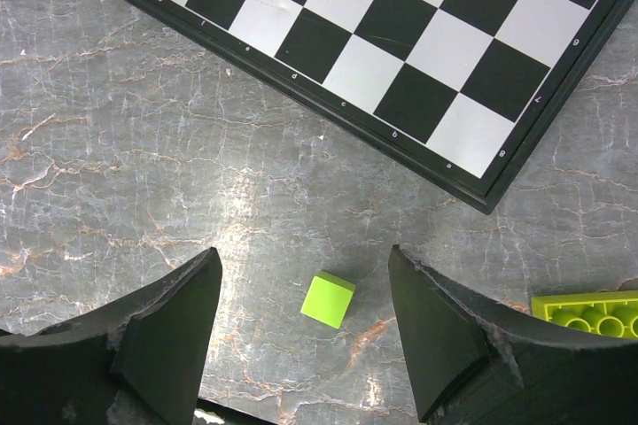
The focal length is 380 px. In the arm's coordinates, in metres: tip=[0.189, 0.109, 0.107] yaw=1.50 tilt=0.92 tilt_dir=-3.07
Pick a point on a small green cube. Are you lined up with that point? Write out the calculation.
Small green cube: at (330, 294)
Going straight down, the gripper lands at: (333, 243)
Offset right in the picture: about 0.001 m
Offset up in the picture: about -0.028 m
Picture right, in the arm's axes = (cos(yaw), sin(yaw)) = (cos(1.50), sin(1.50)) = (0.071, 0.997)
Picture up, in the arm's axes = (-sin(yaw), cos(yaw)) = (-0.997, 0.071)
Move = offset right * picture right + offset up * picture up = 0.001 * (0.071, 0.997) + (-0.028) * (-0.997, 0.071) = (0.028, -0.001) m
New position = tip + move = (0.189, 0.109) + (0.028, -0.001) = (0.217, 0.108) m
Length of the move = sqrt(0.028^2 + (-0.001)^2) = 0.028 m
Lined up (within 0.02 m)? 0.028 >= 0.02, so no
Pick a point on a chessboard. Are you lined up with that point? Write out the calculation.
Chessboard: at (444, 77)
Going straight down, the gripper lands at: (333, 243)
Offset right in the picture: about 0.066 m
Offset up in the picture: about 0.097 m
Picture right, in the arm's axes = (cos(yaw), sin(yaw)) = (cos(1.50), sin(1.50)) = (0.071, 0.997)
Picture up, in the arm's axes = (-sin(yaw), cos(yaw)) = (-0.997, 0.071)
Move = offset right * picture right + offset up * picture up = 0.066 * (0.071, 0.997) + 0.097 * (-0.997, 0.071) = (-0.092, 0.073) m
New position = tip + move = (0.189, 0.109) + (-0.092, 0.073) = (0.097, 0.182) m
Length of the move = sqrt((-0.092)^2 + 0.073^2) = 0.117 m
Lined up (within 0.02 m)? 0.117 >= 0.02, so no
